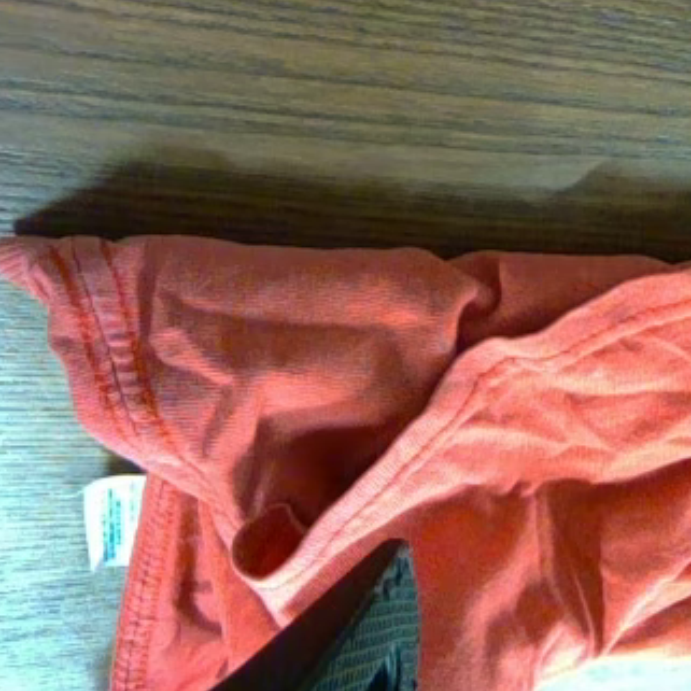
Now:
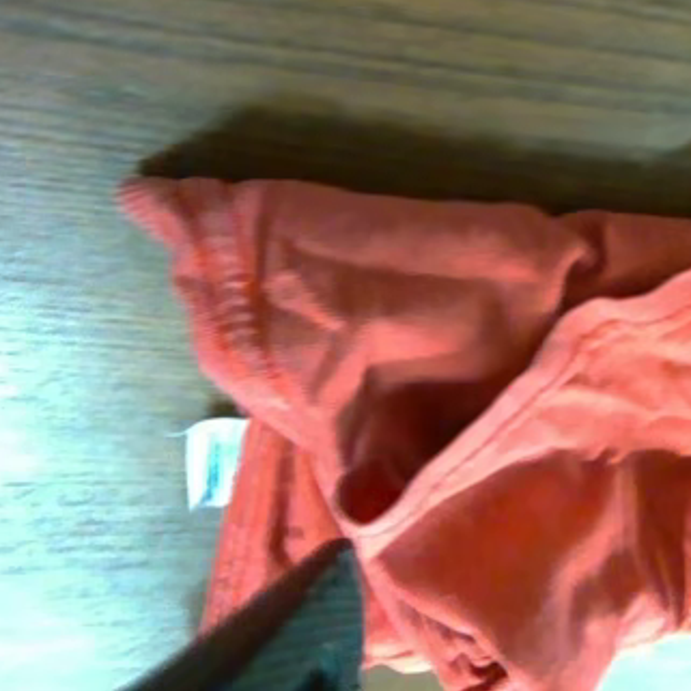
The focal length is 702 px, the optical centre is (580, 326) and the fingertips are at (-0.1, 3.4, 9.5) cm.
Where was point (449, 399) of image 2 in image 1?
[348, 445]
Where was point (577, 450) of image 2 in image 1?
[488, 485]
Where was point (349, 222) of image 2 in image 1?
[236, 275]
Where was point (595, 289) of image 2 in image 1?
[489, 329]
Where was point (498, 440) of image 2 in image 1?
[400, 482]
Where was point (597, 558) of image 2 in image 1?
[512, 591]
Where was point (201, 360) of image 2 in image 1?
[84, 421]
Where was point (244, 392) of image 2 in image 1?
[134, 451]
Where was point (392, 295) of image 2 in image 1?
[282, 346]
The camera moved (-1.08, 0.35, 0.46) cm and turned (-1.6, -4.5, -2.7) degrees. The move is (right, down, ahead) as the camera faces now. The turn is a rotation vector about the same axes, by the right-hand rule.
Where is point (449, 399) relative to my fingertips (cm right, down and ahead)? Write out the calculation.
In image 1: (348, 445)
Lens distortion: small
Corrected for the turn = (348, 445) rotated by (1.6, 4.5, 2.7) degrees = (404, 413)
Disparity in x = 404 - 449 = -45 px
Pixels from centre = 404 - 580 = -176 px
Depth = (focal length * move right - pixels from centre * move ahead) / disparity = (702 * (-1.08) - (-176) * 0.46) / (-45) = (-758.16 - (-80.96)) / (-45) = -677.2 / (-45) = 15.0 cm
Right of the camera = (x - centre x) * depth / focal length = (449 - 580) * 15.0 / 702 = -2.8 cm
Down from the camera = (y - centre y) * depth / focal length = (399 - 326) * 15.0 / 702 = 1.6 cm
Offset = (right, down, depth) - fingertips = (-2.8, 1.6, 15.0) - (-0.1, 3.4, 9.5) = (-2.7, -1.8, 5.5) cm
Would closing now pinch that exact spot? no
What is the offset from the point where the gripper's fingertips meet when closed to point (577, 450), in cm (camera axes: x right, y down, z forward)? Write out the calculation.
In image 1: (488, 485)
Lens distortion: small
Corrected for the turn = (488, 485) rotated by (1.6, 4.5, 2.7) degrees = (537, 460)
Disparity in x = 537 - 577 = -40 px
Pixels from centre = 537 - 580 = -43 px
Depth = (focal length * move right - pixels from centre * move ahead) / disparity = (702 * (-1.08) - (-43) * 0.46) / (-40) = (-758.16 - (-19.78)) / (-40) = -738.38 / (-40) = 18.5 cm
Right of the camera = (x - centre x) * depth / focal length = (577 - 580) * 18.5 / 702 = -0.1 cm
Down from the camera = (y - centre y) * depth / focal length = (450 - 326) * 18.5 / 702 = 3.3 cm
Offset = (right, down, depth) - fingertips = (-0.1, 3.3, 18.5) - (-0.1, 3.4, 9.5) = (0.0, -0.1, 9.0) cm
Would closing now pinch that exact spot? no
